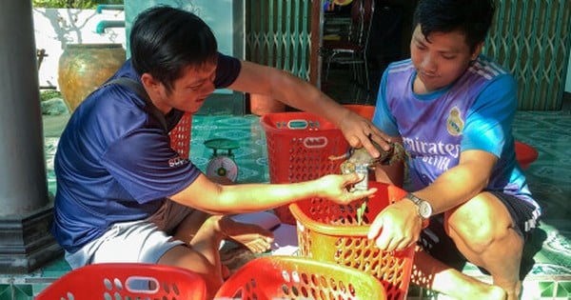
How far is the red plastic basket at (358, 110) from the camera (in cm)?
262.3
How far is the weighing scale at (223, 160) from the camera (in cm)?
266.4
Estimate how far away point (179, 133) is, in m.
2.54
